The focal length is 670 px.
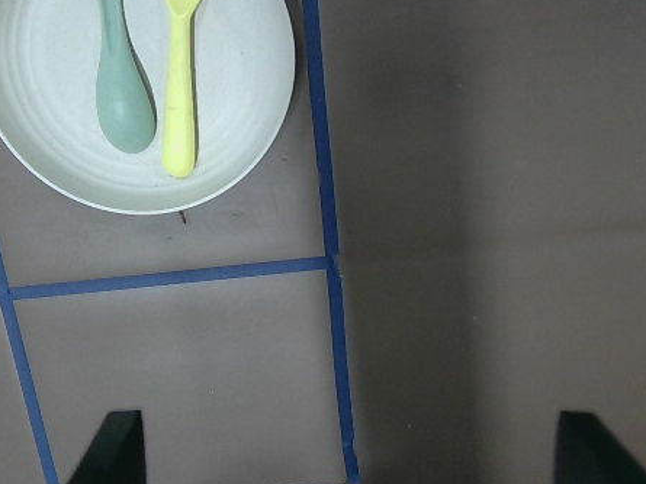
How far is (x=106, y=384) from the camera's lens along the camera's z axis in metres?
0.504

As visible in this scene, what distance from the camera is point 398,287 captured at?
0.490 metres

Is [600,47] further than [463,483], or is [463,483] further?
[463,483]

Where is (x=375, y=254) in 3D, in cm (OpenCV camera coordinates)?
(3.7, 0.9, 48.1)

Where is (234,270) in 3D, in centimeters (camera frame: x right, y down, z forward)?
(-6.3, 2.0, 47.9)

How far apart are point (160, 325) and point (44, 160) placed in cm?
14.4

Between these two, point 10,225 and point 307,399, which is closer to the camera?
point 10,225

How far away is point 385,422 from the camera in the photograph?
0.527m

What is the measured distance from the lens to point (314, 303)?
49.1 centimetres

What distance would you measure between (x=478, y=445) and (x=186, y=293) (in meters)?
0.256

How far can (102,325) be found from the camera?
0.488 meters

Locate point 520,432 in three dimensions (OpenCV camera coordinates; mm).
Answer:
(152, 147, 536)

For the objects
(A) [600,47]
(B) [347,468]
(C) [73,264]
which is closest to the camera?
(A) [600,47]

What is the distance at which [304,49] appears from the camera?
1.420 ft

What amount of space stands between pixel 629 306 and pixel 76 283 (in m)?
0.401

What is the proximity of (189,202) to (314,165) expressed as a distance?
8.8 cm

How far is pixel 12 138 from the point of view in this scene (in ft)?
1.384

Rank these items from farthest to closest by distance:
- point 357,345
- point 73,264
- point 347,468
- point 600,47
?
point 347,468, point 357,345, point 73,264, point 600,47

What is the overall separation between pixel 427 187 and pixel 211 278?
166 millimetres

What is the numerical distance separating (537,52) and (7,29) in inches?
13.46

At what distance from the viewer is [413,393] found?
0.520 m

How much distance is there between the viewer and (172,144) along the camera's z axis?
43.3 centimetres
